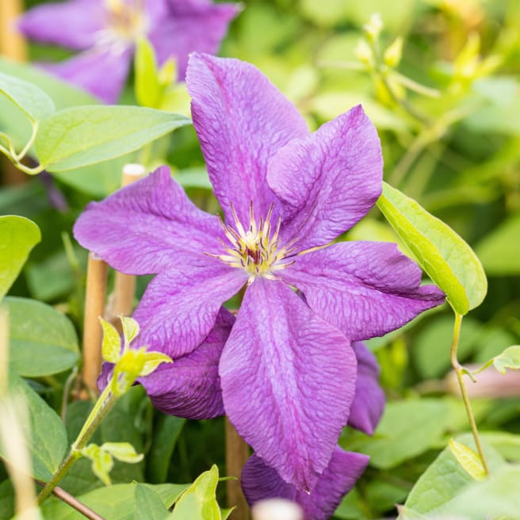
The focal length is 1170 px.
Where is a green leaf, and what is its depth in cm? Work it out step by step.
Position in the image: (99, 133)
Edges: (36, 146), (186, 117)
Size in the image = √((186 - 36)² + (146 - 117)²) = 153 px
True size ≈ 5.4 cm
Distance from the camera = focal length · true size / size in the image = 1170 · 5.4 / 153 = 41.3 cm
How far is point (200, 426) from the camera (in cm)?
49.4
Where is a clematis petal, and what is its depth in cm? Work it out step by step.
Position in the image: (286, 381)
Edges: (267, 280), (308, 489)
Size in the image = √((308 - 267)² + (489 - 280)²) = 213 px
True size ≈ 7.0 cm
Distance from the camera = focal length · true size / size in the image = 1170 · 7.0 / 213 = 38.5 cm
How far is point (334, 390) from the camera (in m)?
0.379
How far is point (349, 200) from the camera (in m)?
0.397
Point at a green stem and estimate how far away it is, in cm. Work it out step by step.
Position in the image: (464, 388)
Edges: (456, 312), (487, 474)
Size in the image = √((487 - 456)² + (474 - 312)²) = 165 px
True size ≈ 5.7 cm
Distance from the camera = focal length · true size / size in the image = 1170 · 5.7 / 165 = 40.4 cm
